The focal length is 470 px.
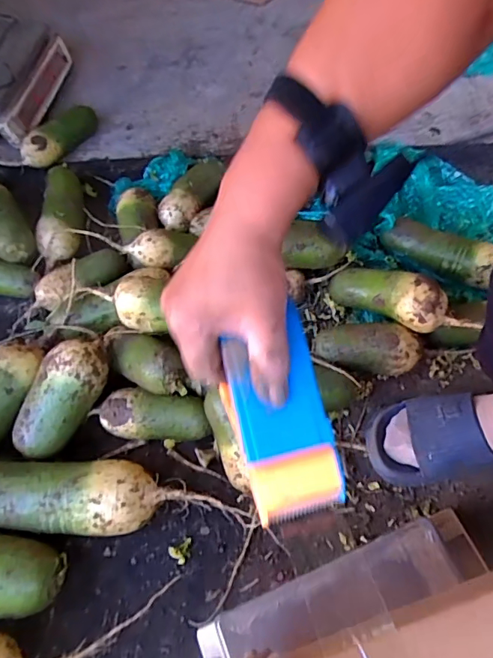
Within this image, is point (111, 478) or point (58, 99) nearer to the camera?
point (111, 478)

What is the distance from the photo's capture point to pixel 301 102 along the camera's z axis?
0.272 meters

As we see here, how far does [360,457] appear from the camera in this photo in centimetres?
59.8

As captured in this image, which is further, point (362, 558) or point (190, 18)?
point (190, 18)

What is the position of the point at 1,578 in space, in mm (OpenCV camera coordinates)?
(-242, 248, 462)

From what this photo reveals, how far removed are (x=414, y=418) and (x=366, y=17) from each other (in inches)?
17.93

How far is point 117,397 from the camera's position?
0.570 meters

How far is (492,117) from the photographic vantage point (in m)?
0.949

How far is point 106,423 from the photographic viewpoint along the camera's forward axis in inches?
22.43

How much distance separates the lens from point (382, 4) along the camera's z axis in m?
0.263

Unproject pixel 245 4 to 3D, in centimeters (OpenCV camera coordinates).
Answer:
(-0.3, -73.4, 105.4)

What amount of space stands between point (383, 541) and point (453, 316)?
307mm

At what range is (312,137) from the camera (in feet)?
0.903

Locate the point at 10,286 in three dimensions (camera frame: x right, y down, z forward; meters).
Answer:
(-0.344, -0.062, 0.682)

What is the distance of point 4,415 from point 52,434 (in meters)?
0.065

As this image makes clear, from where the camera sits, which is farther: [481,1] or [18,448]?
[18,448]

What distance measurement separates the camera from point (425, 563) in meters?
0.442

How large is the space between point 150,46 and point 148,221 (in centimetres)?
51.7

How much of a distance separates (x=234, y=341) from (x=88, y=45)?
94.4 cm

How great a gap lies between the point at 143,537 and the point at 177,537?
0.039 metres

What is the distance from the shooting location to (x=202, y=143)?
2.920 ft

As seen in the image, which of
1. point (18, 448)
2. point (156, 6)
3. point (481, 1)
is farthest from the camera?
point (156, 6)

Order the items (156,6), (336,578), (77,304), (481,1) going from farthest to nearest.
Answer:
(156,6) > (77,304) > (336,578) > (481,1)
